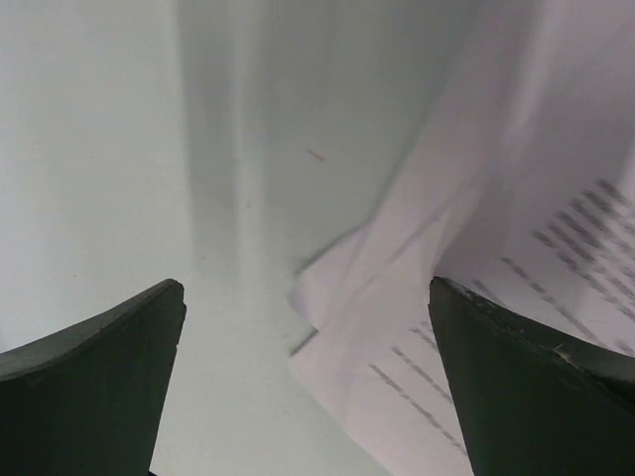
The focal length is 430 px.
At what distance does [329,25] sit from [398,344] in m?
0.116

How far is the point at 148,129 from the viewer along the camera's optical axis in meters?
0.184

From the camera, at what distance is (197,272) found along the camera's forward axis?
20.2cm

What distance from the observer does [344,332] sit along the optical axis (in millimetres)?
175

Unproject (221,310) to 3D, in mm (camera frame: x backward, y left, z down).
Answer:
(-203, 46, 35)

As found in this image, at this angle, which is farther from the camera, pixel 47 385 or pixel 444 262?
pixel 444 262

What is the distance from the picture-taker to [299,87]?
5.78 inches

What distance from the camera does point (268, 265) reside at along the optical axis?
0.180 m

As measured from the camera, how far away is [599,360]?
0.079 metres

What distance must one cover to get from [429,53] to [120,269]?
0.187 metres

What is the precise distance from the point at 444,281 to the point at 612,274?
1.87 inches

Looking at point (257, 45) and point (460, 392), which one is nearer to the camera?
point (460, 392)

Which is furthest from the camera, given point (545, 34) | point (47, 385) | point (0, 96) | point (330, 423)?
point (0, 96)

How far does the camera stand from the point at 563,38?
11.1 centimetres

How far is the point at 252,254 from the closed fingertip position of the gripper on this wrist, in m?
0.042

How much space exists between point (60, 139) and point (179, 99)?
0.086 m

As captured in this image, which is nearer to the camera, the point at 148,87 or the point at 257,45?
the point at 257,45

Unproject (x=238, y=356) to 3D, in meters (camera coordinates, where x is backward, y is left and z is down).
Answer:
(-0.209, 0.039, 0.059)

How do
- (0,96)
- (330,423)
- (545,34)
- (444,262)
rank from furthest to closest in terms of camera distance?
(0,96), (330,423), (444,262), (545,34)

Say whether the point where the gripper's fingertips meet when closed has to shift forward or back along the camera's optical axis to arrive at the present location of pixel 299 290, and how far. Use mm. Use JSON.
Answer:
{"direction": "forward", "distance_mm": 28}

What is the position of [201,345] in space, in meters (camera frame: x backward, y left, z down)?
(-0.219, 0.060, 0.056)

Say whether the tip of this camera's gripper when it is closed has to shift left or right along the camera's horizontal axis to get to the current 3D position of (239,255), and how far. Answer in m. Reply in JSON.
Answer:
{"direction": "left", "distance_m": 0.030}

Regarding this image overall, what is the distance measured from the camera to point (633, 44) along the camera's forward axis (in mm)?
105

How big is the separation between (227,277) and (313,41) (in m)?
0.106

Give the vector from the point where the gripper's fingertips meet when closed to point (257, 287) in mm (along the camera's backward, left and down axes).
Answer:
(-38, 23, 4)

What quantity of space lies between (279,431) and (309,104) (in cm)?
16.1

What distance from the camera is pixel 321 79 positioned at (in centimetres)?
14.2
